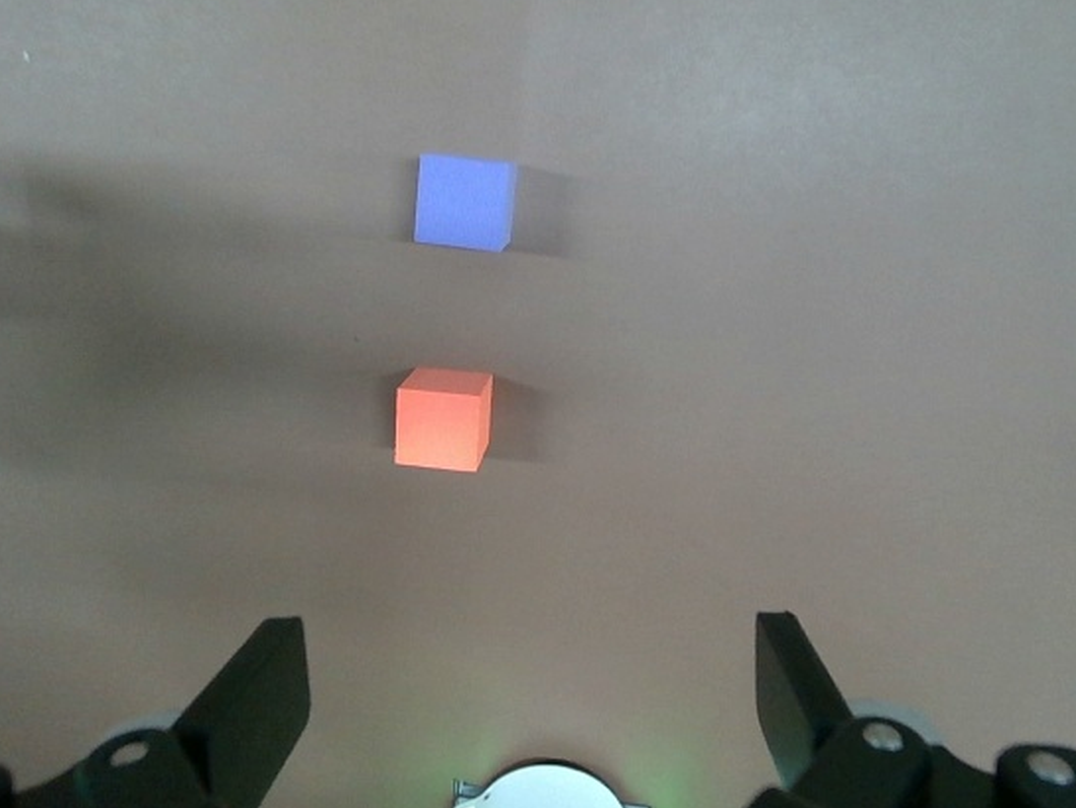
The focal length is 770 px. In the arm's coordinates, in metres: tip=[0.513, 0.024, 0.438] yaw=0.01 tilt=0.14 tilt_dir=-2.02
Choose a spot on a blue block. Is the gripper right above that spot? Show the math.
Blue block: at (466, 198)
Going straight down, the gripper lands at: (598, 288)
Error right in the picture ≈ -0.087 m
Error up in the picture ≈ 0.073 m
Picture right, in the arm's axes = (cos(yaw), sin(yaw)) = (cos(0.01), sin(0.01)) = (1.000, 0.010)
Picture up, in the arm's axes = (-sin(yaw), cos(yaw)) = (-0.010, 1.000)
Move = error right · picture right + error up · picture up = -0.087 · (1.000, 0.010) + 0.073 · (-0.010, 1.000) = (-0.088, 0.072) m
New position = tip + move = (0.513, 0.024) + (-0.088, 0.072) = (0.425, 0.096) m
Length of the move = √((-0.088)² + 0.072²) = 0.114 m
Lined up (within 0.02 m)? 0.114 ≥ 0.02, so no
